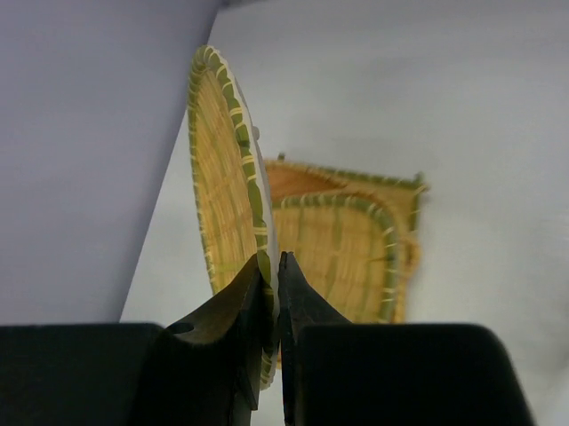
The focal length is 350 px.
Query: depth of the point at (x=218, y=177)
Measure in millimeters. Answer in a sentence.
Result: The point at (x=218, y=177) appears at a camera distance of 216 millimeters.
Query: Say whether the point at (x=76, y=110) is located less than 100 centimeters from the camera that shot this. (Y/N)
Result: Y
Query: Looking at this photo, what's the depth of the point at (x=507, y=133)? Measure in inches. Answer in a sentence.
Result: The point at (x=507, y=133) sits 13.8 inches from the camera.
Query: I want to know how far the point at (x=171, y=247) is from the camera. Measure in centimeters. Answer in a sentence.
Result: From where the picture was taken, the point at (x=171, y=247) is about 63.2 centimeters away.
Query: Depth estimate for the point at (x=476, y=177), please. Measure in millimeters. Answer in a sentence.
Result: In this image, the depth of the point at (x=476, y=177) is roughly 358 millimeters.
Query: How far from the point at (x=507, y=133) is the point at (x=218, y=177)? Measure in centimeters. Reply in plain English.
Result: Straight-line distance, the point at (x=218, y=177) to the point at (x=507, y=133): 30.3 centimeters.
